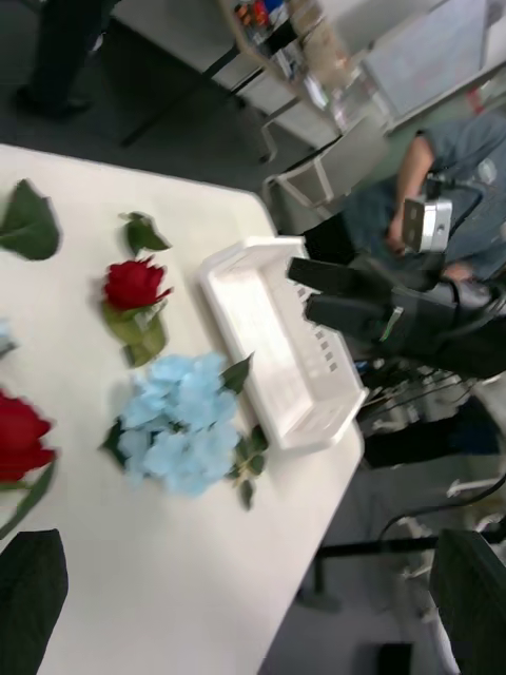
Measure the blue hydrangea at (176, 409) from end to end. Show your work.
Actual size: about 15.8 cm
Opposite edges: (174, 355), (181, 492)
Size in the image = sqrt((181 - 174)^2 + (492 - 355)^2) = 137 px
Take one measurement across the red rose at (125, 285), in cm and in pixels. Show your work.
Actual size: about 7.5 cm
Opposite edges: (104, 290), (162, 278)
Size in the image = sqrt((162 - 104)^2 + (290 - 278)^2) = 59 px
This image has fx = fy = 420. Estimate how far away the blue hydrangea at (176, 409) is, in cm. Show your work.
Distance = focal length * actual size / size in the image = 420 * 15.8 / 137 = 48.4 cm
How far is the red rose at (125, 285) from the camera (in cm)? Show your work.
Distance = focal length * actual size / size in the image = 420 * 7.5 / 59 = 53.4 cm
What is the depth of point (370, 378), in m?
1.402
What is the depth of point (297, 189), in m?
2.051
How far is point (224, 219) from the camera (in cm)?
87.5
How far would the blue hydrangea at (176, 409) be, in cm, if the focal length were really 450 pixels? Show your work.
Distance = focal length * actual size / size in the image = 450 * 15.8 / 137 = 51.9 cm
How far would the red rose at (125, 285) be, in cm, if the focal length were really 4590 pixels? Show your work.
Distance = focal length * actual size / size in the image = 4590 * 7.5 / 59 = 583.5 cm
